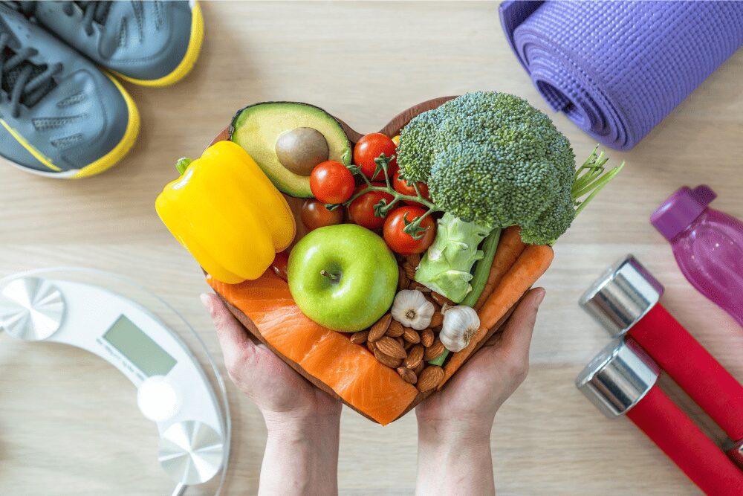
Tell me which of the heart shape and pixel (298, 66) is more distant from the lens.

pixel (298, 66)

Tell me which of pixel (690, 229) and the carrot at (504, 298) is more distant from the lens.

pixel (690, 229)

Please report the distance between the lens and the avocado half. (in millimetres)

around 529 mm

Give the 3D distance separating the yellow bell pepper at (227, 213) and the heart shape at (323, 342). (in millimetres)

around 109 mm

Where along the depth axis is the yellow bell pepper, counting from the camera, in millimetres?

around 510 mm

